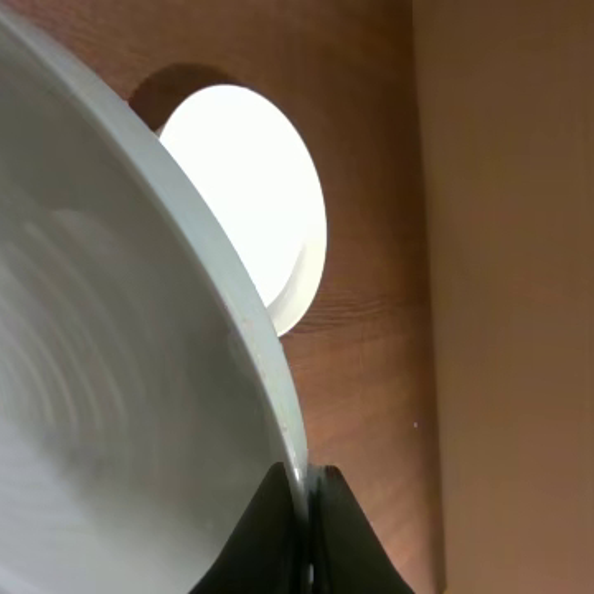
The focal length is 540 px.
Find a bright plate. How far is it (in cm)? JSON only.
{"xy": [249, 183], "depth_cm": 41.4}
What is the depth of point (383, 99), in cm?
61.1
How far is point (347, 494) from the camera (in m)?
0.08
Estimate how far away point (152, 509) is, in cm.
11.8
